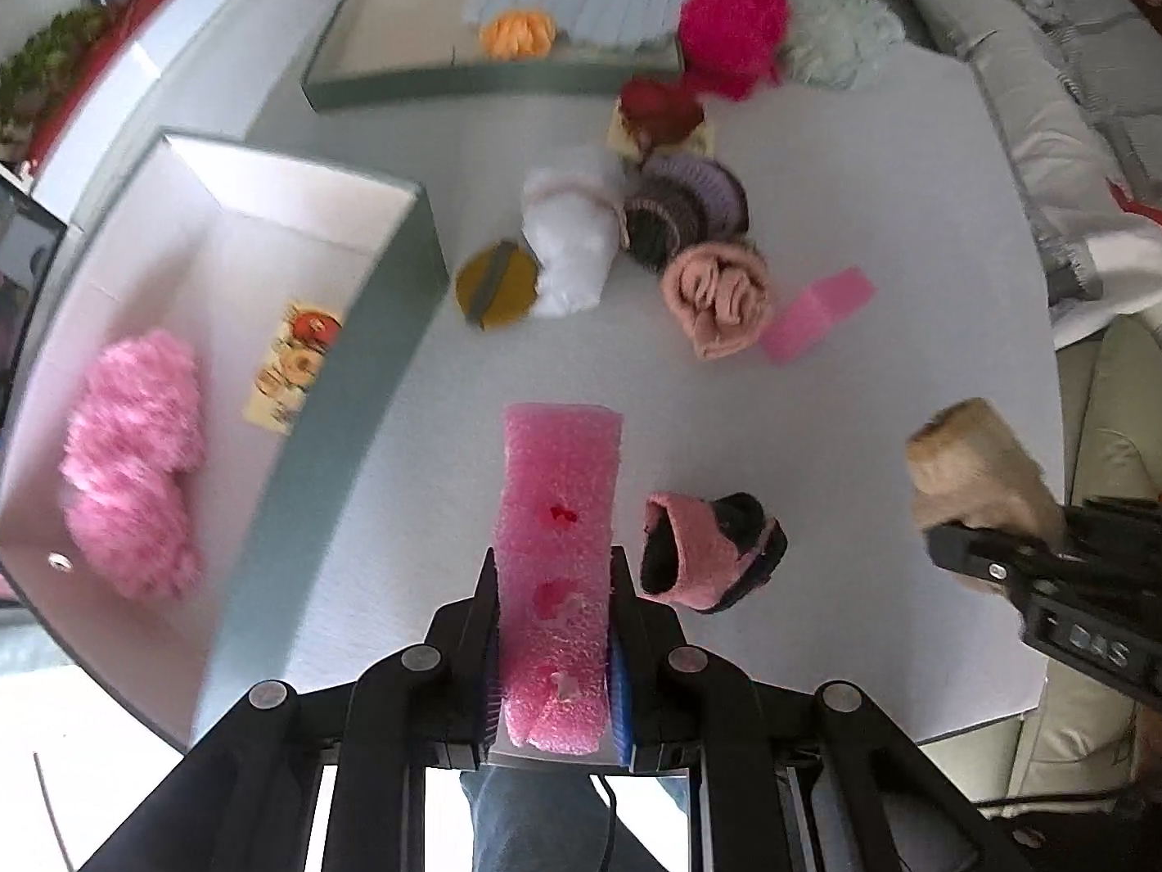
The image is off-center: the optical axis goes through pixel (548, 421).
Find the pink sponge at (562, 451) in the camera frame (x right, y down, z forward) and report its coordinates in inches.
[0.1, 0.2, 4.4]
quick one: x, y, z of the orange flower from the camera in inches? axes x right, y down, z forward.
[-1.2, -12.8, 12.5]
